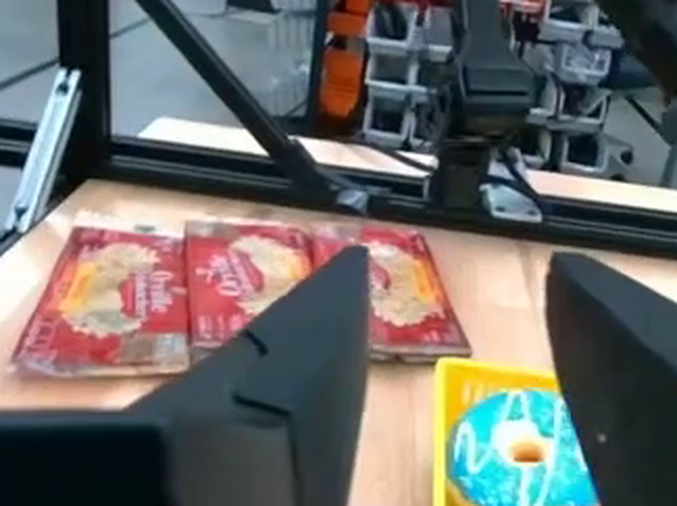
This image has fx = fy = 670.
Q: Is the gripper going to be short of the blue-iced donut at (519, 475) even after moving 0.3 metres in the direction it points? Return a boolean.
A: False
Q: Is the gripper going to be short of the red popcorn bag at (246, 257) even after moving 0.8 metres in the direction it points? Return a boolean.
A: False
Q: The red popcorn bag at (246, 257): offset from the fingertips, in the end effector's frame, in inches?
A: 5 inches left, then 8 inches down, then 14 inches forward.
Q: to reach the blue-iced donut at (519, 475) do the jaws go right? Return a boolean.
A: True
